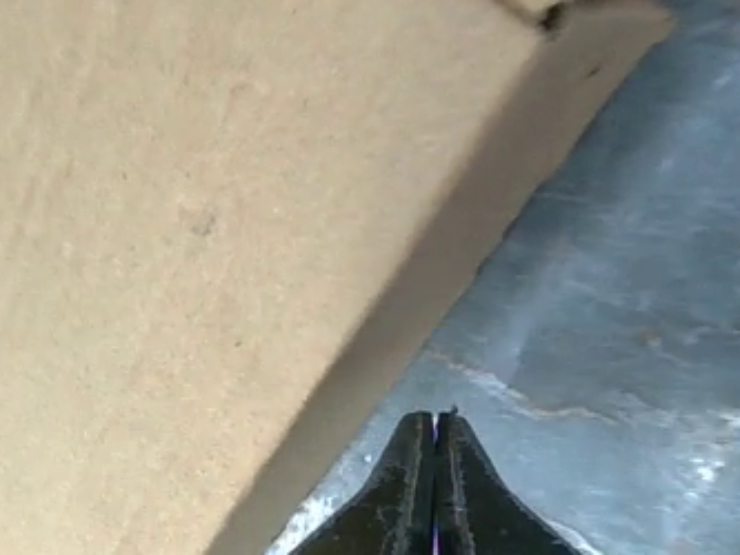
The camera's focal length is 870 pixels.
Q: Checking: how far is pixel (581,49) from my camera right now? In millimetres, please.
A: about 106 mm
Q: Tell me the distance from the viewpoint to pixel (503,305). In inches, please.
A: about 6.5 in
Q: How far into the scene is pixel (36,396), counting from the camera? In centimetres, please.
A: about 15.0 cm
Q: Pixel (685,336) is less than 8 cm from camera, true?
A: nope
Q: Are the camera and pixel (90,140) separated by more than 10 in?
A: nope
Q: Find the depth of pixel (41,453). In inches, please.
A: about 6.1 in
